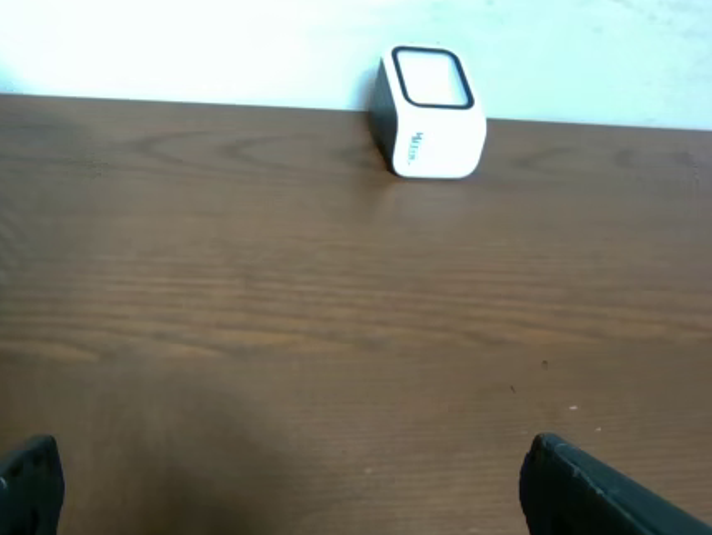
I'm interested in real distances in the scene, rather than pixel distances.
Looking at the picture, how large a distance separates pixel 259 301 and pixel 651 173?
0.49 metres

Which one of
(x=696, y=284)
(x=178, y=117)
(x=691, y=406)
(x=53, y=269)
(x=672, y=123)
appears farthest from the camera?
(x=672, y=123)

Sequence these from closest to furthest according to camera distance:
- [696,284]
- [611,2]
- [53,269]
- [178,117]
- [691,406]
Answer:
[53,269]
[691,406]
[696,284]
[178,117]
[611,2]

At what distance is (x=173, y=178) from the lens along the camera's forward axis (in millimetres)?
454

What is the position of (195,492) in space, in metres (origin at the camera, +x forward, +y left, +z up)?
(0.260, 0.080, -0.112)

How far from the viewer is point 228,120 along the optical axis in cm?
55.0

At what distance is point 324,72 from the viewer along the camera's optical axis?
0.58m

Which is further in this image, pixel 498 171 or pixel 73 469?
pixel 498 171

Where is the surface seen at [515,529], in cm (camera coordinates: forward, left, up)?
(28.4, -8.0, -13.4)

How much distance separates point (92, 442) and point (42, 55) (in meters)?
0.42

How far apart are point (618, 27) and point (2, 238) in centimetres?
65.0

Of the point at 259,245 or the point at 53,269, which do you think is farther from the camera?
the point at 259,245

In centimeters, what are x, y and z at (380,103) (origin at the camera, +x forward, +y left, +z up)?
(55.6, -2.3, 16.6)

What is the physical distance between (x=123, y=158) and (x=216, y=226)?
0.416 feet

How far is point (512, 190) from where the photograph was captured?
549mm

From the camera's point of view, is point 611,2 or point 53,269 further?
point 611,2

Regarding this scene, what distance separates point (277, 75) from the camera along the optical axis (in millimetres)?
575

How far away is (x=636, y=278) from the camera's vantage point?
47.8cm

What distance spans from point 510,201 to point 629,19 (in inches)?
10.78

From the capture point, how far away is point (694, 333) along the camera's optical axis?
0.44 m

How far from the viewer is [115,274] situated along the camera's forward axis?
1.169ft

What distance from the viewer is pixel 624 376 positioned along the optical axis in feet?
1.27

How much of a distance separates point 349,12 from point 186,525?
0.49 meters
